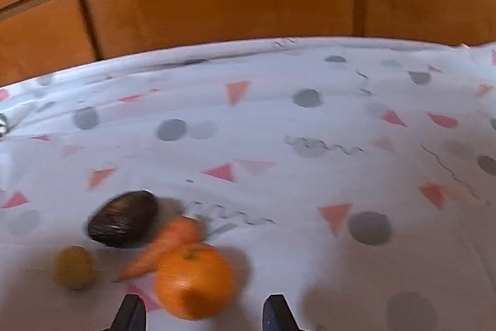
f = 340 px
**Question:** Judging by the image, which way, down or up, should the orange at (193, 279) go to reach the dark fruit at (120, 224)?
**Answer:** Up

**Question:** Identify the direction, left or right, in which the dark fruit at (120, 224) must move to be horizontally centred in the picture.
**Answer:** Right

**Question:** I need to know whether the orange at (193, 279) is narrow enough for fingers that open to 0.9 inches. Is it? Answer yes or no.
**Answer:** No

